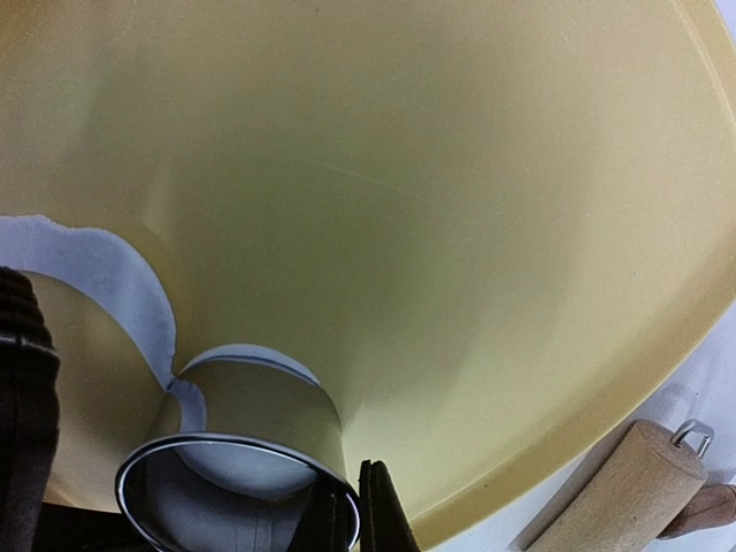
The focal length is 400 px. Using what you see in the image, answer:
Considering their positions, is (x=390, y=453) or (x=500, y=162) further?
(x=390, y=453)

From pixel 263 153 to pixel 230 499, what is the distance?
0.10 m

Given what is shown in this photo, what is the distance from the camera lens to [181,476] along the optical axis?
9.9 cm

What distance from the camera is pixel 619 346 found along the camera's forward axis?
111 millimetres

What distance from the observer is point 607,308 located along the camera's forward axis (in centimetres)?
10.6

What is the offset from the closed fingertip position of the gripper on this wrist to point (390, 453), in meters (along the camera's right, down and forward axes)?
(0.007, 0.005, 0.023)

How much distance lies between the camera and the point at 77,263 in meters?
0.09

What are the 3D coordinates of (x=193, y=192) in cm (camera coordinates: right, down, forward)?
(-3.9, -2.0, 8.7)

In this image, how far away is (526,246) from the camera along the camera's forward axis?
0.10 m

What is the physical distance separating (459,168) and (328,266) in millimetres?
39

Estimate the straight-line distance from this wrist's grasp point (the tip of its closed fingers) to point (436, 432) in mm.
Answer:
31

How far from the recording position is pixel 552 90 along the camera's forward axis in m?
0.08

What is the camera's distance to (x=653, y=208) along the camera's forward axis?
0.10m

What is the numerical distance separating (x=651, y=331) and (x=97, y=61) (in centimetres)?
18.4

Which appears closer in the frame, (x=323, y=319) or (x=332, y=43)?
(x=332, y=43)

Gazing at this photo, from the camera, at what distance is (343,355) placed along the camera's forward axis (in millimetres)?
104

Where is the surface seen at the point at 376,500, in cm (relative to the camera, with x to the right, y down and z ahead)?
(0.4, 4.7, 7.5)

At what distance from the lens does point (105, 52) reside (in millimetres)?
73

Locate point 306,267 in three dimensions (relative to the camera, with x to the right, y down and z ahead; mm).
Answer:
(-13, -2, 95)

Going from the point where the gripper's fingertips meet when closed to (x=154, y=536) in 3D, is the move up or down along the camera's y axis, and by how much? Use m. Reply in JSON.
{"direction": "down", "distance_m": 0.020}

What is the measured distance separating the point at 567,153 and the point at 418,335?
0.06 m

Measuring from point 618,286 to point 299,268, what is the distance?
94mm

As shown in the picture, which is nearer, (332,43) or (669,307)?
(332,43)

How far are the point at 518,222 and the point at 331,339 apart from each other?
0.06 meters

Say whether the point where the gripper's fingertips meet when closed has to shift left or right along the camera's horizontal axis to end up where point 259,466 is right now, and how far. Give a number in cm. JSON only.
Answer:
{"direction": "left", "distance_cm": 3.2}
